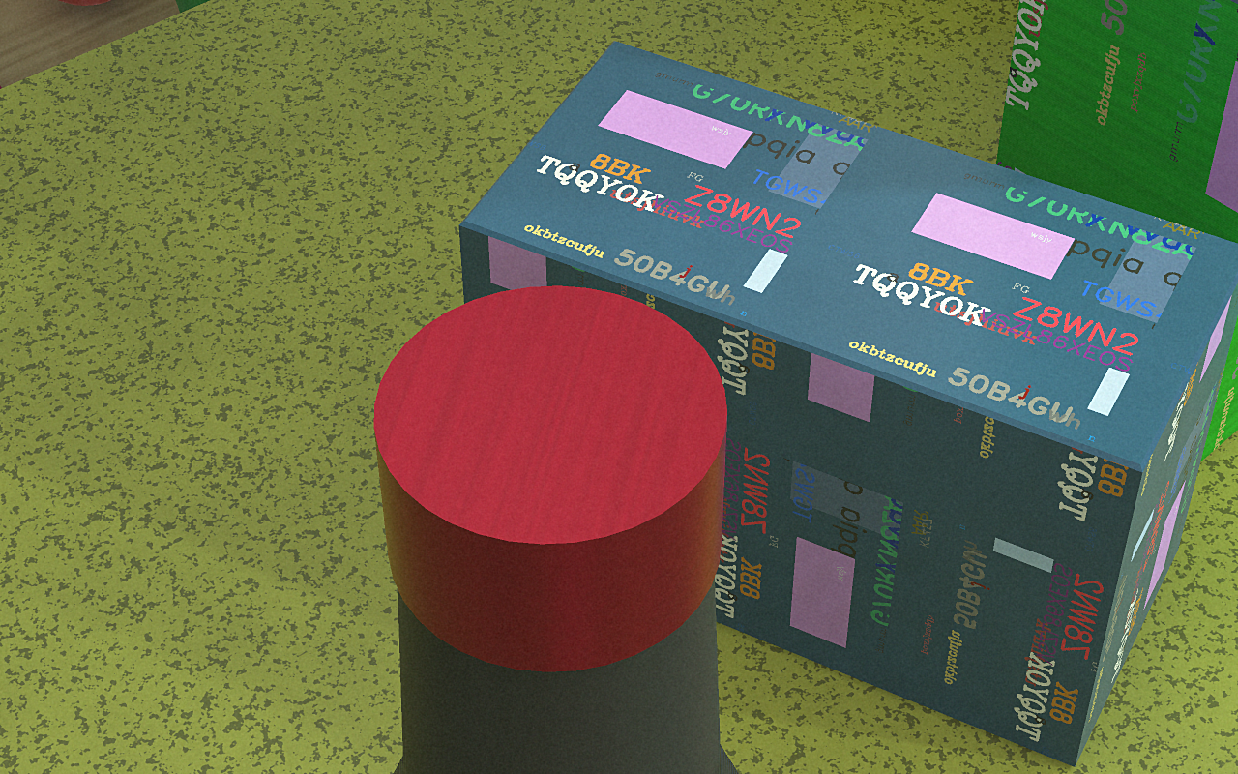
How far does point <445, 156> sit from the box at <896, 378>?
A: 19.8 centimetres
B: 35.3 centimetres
A
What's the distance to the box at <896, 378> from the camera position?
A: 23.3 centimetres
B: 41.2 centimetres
B
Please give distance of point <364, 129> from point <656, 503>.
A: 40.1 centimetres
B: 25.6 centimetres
A
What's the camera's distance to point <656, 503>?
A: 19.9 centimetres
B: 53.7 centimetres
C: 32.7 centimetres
A
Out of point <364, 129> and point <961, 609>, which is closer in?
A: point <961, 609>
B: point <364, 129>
A
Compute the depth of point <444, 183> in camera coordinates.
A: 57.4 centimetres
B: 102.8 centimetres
A
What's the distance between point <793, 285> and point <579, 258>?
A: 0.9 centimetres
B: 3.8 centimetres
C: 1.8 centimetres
B
